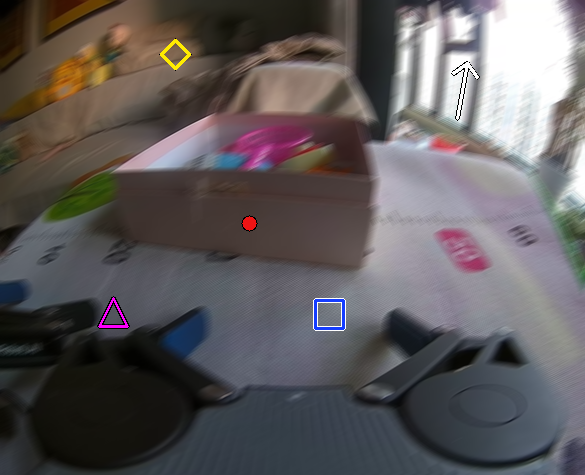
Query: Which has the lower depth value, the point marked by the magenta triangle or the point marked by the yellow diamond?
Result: point marked by the magenta triangle
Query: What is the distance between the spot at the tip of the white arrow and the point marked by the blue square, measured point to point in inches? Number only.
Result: 124.8
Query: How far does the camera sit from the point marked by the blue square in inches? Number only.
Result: 6.2
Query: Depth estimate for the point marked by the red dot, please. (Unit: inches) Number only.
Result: 7.0
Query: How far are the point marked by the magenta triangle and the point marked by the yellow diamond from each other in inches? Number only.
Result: 50.7
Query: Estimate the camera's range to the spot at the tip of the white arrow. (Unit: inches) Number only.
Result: 75.8
